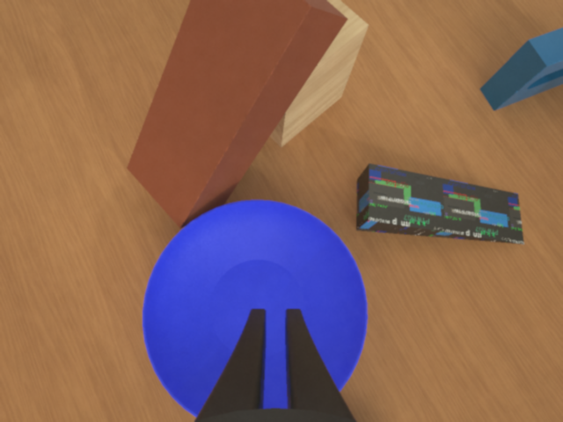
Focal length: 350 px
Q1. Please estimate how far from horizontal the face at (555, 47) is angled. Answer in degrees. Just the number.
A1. 0

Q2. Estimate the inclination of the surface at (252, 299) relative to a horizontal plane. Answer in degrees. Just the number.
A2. 0

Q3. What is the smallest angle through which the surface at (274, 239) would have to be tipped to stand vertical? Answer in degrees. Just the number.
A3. 60

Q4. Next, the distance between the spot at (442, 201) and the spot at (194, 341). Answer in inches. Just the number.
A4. 8.8

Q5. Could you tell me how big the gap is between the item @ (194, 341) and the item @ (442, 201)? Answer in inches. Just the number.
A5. 1.1

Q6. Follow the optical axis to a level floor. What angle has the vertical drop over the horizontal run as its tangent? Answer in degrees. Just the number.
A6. 74

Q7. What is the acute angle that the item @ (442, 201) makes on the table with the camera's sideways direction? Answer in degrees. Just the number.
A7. 4

